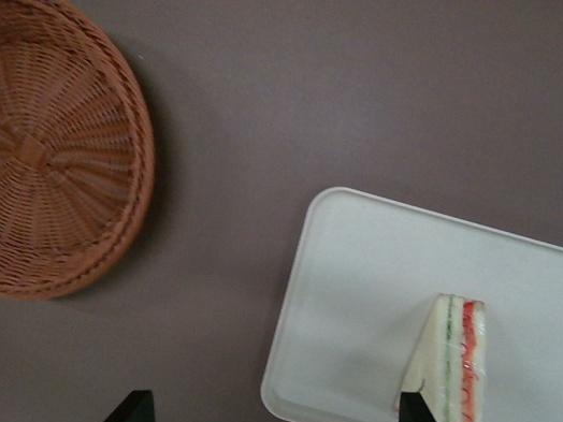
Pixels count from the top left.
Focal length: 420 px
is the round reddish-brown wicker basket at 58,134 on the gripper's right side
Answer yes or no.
No.
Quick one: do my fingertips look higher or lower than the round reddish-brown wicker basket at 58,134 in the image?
Lower.
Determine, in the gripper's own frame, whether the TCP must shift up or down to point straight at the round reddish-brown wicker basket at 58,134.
Up.
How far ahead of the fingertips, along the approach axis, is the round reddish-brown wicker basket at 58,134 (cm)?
About 29.4 cm.
